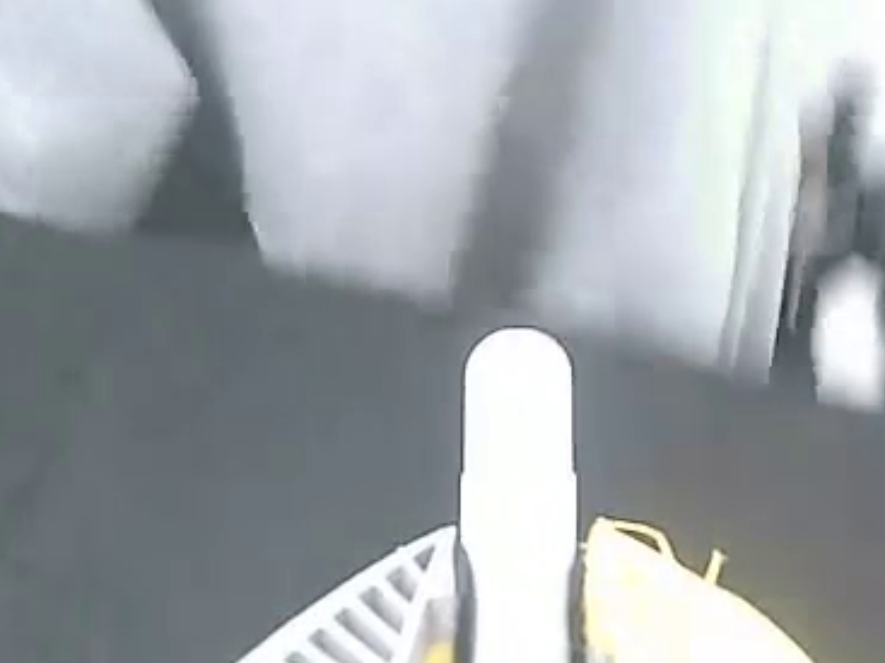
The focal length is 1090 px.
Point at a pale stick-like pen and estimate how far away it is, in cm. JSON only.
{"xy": [522, 476], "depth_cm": 13.3}
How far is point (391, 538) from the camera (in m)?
0.326
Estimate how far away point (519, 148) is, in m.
0.618
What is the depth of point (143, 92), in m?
0.507
